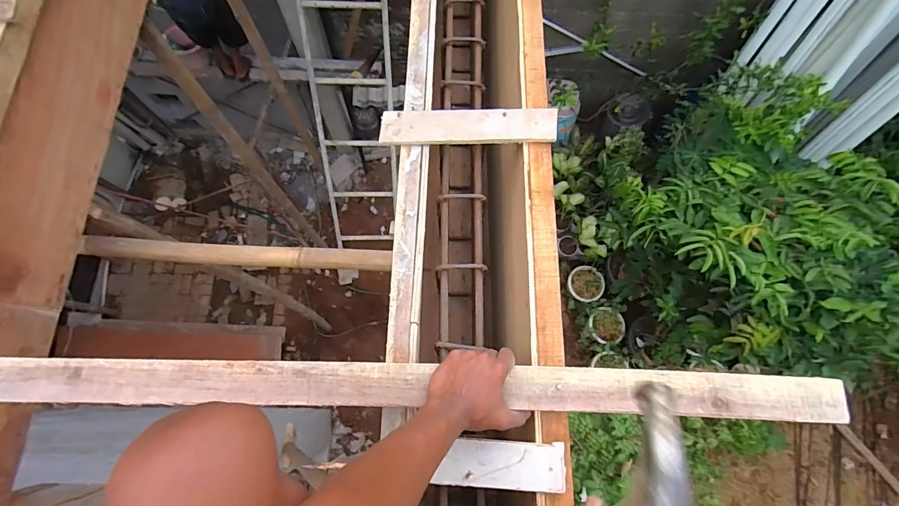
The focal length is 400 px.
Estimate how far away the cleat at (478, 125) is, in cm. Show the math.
Endpoints: (380, 128), (557, 125)
Real size ≈ 32.4 cm
Size in the image = √((557 - 380)² + (128 - 125)²) = 177 px
Depth = focal length × real size / size in the image = 400 × 32.4 / 177 = 73.2 cm
